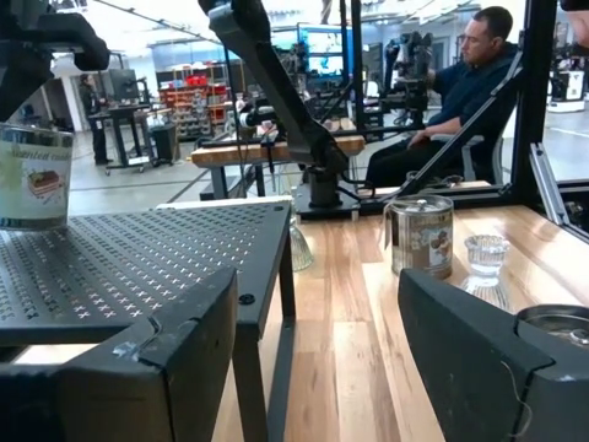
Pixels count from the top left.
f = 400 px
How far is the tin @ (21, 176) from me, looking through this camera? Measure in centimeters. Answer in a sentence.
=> The tin @ (21, 176) sits about 34.9 cm away.
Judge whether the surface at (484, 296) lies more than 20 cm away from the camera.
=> yes
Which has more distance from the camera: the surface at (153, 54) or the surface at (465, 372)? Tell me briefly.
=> The surface at (153, 54), I'd say.
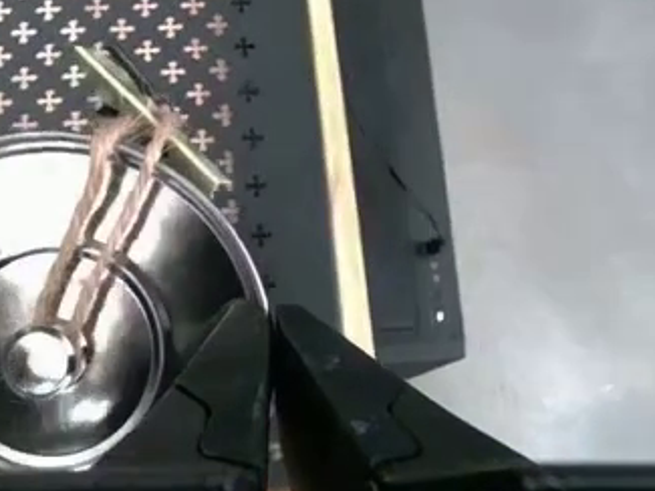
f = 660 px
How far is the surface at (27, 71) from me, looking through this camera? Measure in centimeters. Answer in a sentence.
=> The surface at (27, 71) sits about 19.5 cm away.
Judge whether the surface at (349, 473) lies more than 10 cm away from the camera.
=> no
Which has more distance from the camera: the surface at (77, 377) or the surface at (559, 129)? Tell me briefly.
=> The surface at (559, 129), I'd say.
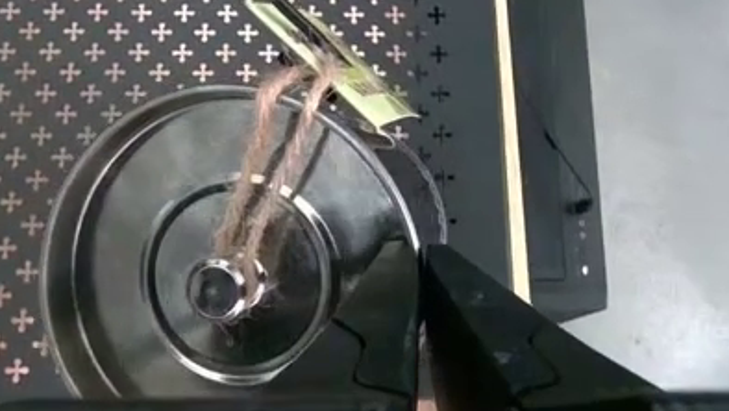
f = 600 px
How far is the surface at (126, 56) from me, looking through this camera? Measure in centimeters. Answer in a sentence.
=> The surface at (126, 56) sits about 21.8 cm away.
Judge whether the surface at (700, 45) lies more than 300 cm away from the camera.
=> no
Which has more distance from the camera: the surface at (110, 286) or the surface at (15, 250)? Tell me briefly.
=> The surface at (15, 250), I'd say.
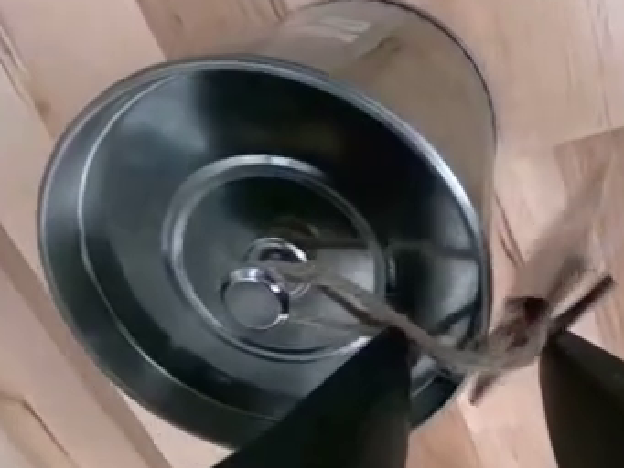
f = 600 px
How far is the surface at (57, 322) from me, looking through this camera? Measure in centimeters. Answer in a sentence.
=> The surface at (57, 322) sits about 22.4 cm away.
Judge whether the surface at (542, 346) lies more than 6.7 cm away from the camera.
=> yes
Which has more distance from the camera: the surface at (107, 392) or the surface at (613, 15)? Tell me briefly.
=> The surface at (107, 392), I'd say.
